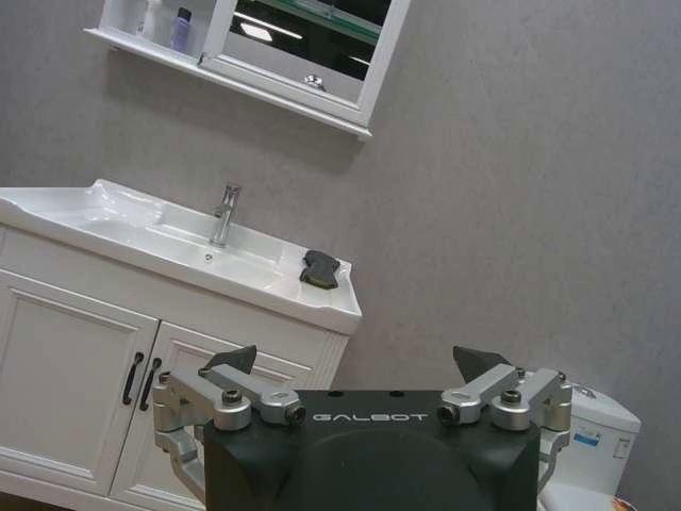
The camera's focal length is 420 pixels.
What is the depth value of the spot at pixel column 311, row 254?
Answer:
Around 1.25 m
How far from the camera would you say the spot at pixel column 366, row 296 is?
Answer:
Around 1.34 m
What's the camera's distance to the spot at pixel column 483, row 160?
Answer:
Around 1.29 m
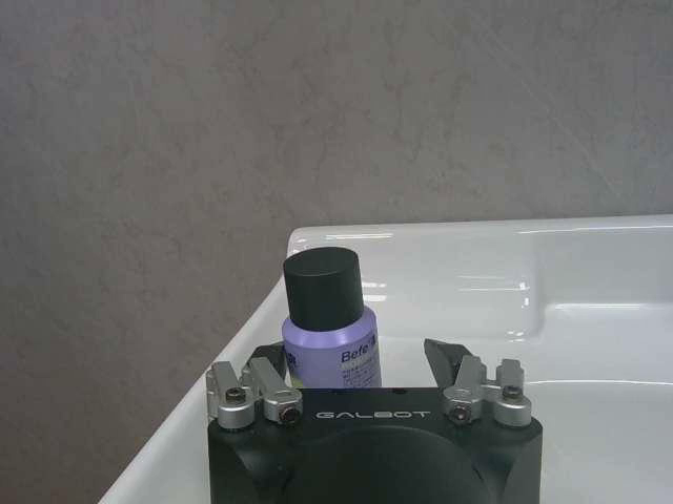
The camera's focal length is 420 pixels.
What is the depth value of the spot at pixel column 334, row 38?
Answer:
Around 0.34 m
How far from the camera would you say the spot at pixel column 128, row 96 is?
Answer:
Around 0.40 m
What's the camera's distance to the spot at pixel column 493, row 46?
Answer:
Around 0.31 m
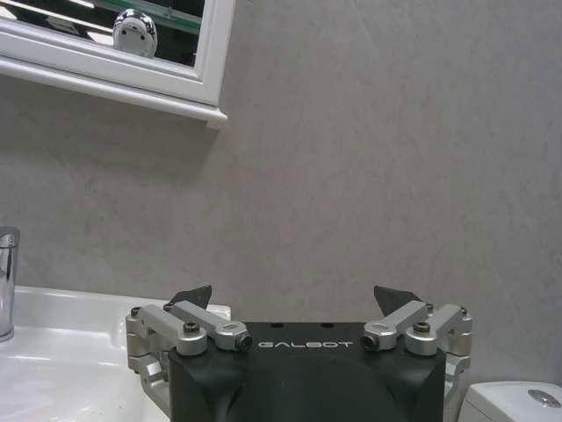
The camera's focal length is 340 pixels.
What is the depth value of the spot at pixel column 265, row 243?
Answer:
Around 0.75 m
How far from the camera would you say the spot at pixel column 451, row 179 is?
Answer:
Around 0.86 m
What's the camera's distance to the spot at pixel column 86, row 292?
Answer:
Around 0.67 m
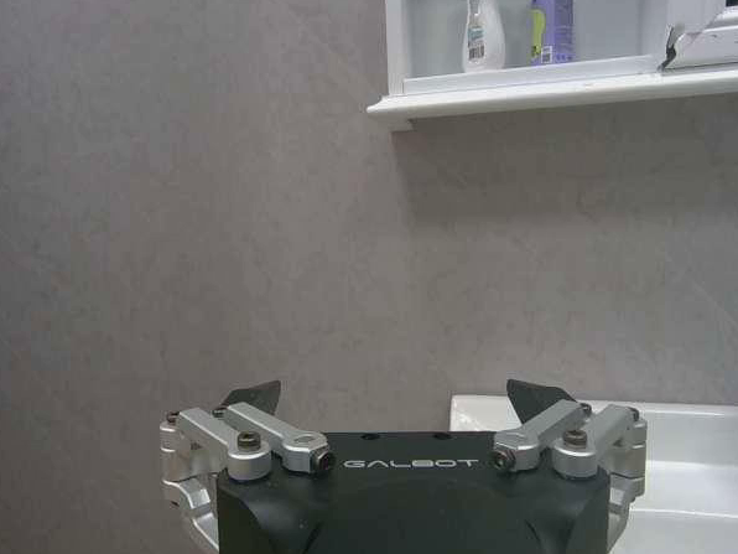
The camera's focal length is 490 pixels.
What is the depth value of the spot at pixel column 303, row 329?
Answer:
Around 0.73 m
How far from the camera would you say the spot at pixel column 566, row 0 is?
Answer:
Around 0.52 m
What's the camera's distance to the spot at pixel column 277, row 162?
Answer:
Around 0.70 m
